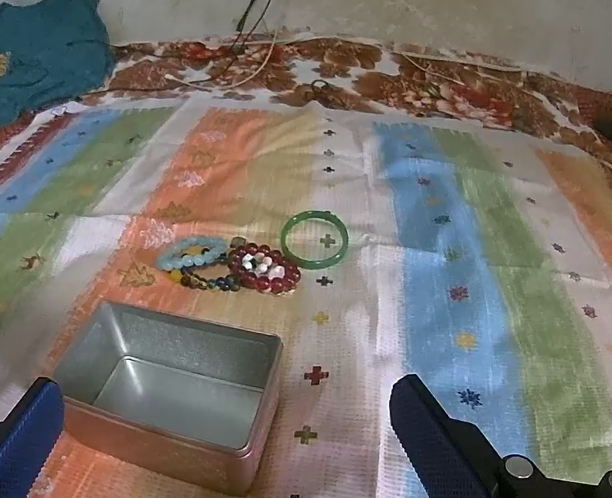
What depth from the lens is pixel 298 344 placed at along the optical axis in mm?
348

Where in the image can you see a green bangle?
(313, 236)

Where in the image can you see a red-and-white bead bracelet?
(264, 270)

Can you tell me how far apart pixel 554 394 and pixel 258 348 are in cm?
27.5

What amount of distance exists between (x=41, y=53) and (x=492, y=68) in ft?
3.891

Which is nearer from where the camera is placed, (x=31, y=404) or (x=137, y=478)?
(x=31, y=404)

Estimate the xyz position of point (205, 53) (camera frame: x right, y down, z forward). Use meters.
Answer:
(-0.246, -0.521, 0.984)

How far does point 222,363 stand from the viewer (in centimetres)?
29.5

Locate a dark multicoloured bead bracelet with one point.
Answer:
[203, 283]

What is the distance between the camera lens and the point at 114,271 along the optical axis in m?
0.396

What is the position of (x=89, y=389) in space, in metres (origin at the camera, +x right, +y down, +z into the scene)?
(-0.160, 0.105, 0.265)

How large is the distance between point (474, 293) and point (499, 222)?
0.542ft

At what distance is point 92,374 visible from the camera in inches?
10.51

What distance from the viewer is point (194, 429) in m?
0.272

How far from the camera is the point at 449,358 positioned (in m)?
0.344

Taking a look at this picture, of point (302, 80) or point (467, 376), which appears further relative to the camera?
point (302, 80)

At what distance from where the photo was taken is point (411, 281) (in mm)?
414

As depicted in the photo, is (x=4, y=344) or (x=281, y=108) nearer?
(x=4, y=344)

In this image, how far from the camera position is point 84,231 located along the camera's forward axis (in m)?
0.431

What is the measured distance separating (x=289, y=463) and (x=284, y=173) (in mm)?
406
